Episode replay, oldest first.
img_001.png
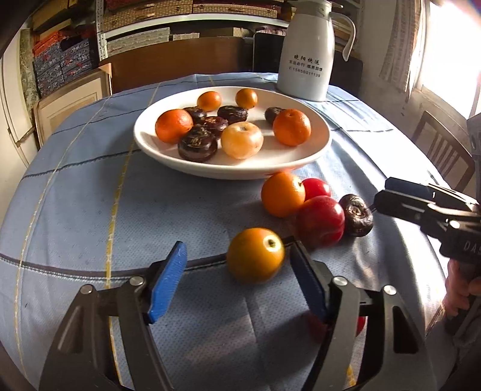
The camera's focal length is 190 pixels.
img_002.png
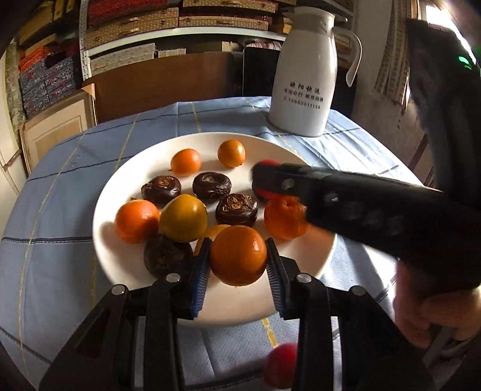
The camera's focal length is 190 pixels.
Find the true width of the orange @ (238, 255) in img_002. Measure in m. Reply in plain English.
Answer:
Something like 0.032m.
